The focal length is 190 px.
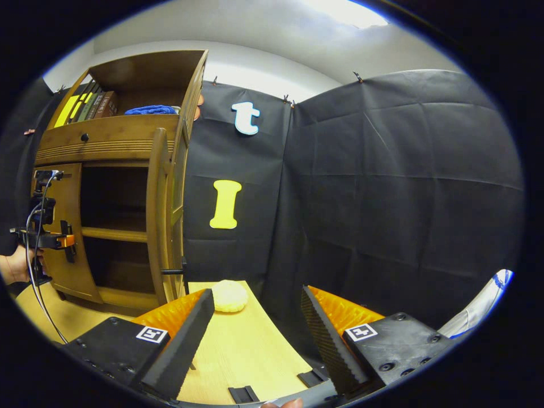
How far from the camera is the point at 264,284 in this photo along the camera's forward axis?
1228mm

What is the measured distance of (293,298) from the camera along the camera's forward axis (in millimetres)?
989

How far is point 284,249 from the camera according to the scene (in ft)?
3.66

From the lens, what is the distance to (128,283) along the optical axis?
1.586 ft

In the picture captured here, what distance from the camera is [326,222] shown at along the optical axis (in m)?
0.86

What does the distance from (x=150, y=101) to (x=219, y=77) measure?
0.59 meters

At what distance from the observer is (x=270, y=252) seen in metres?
1.23

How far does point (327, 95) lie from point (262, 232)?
1.09 m

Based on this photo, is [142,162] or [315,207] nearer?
[142,162]

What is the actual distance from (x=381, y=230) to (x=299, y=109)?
3.453ft

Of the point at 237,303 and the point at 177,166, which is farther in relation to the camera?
the point at 237,303

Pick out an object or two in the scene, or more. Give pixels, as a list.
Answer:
- table (243, 351)

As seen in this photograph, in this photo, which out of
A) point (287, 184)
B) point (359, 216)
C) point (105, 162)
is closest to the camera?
point (105, 162)

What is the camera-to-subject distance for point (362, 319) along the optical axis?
7.7cm

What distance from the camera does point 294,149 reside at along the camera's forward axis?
3.695ft

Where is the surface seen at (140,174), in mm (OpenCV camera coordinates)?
(-578, -154, 646)

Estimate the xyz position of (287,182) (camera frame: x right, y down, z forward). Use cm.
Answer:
(10.1, -15.3, 114.8)

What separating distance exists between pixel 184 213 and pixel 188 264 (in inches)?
14.25
